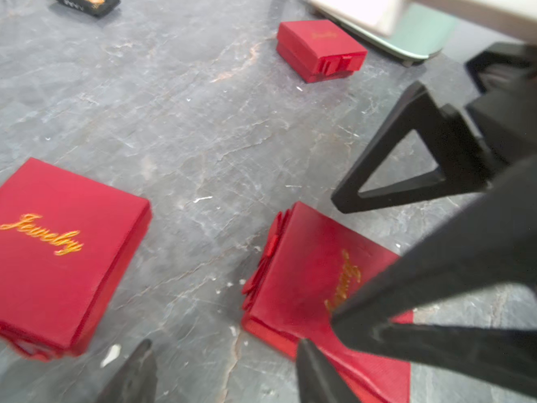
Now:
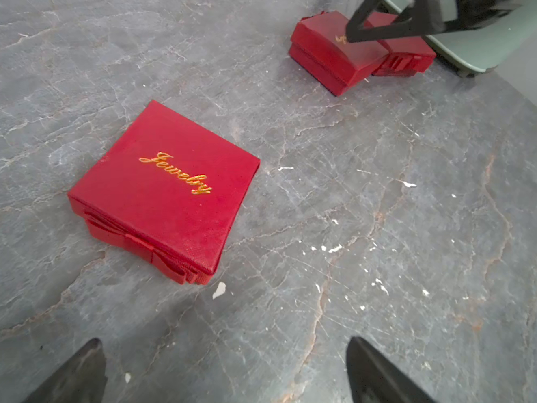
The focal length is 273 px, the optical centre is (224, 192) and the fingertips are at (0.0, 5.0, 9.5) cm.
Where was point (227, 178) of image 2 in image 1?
[104, 229]
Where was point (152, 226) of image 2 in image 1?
[1, 303]
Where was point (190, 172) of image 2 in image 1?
[59, 230]
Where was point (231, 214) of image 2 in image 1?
[102, 271]
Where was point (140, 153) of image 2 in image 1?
[0, 221]
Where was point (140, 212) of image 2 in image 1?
out of view
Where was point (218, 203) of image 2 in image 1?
[88, 261]
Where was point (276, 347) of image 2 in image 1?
out of view
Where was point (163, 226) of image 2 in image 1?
[14, 301]
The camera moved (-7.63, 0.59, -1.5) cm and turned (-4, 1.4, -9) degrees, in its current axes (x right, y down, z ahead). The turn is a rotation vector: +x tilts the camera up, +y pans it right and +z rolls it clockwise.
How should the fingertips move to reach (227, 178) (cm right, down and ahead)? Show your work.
In image 1: (104, 229)
Lens distortion: small
Corrected for the turn = (104, 229) rotated by (4, -1.4, 9) degrees = (94, 190)
Disparity in x = 94 - 227 = -133 px
Pixels from centre = 94 - 224 = -130 px
Depth = (focal length * move right - pixels from centre * move ahead) / disparity = (273 * (-7.63) - (-130) * (-1.5)) / (-133) = (-2082.99 - 195) / (-133) = -2277.99 / (-133) = 17.1 cm
Right of the camera = (x - centre x) * depth / focal length = (227 - 224) * 17.1 / 273 = 0.2 cm
Down from the camera = (y - centre y) * depth / focal length = (178 - 192) * 17.1 / 273 = -0.9 cm
From the fingertips = (right, down, depth) - fingertips = (0.2, -0.9, 17.1) - (0.0, 5.0, 9.5) = (0.2, -5.9, 7.6) cm
Between the fingers? no
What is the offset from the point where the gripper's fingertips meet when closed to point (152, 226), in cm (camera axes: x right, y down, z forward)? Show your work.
In image 1: (1, 303)
Lens distortion: small
Corrected for the turn = (1, 303) rotated by (4, -1.4, 9) degrees = (-19, 247)
Disparity in x = -19 - 152 = -171 px
Pixels from centre = -19 - 224 = -243 px
Depth = (focal length * move right - pixels from centre * move ahead) / disparity = (273 * (-7.63) - (-243) * (-1.5)) / (-171) = (-2082.99 - 364.5) / (-171) = -2447.49 / (-171) = 14.3 cm
Right of the camera ~ -3.8 cm
Down from the camera ~ 1.6 cm
From the fingertips = (right, down, depth) - fingertips = (-3.8, 1.6, 14.3) - (0.0, 5.0, 9.5) = (-3.8, -3.4, 4.8) cm
Between the fingers? no
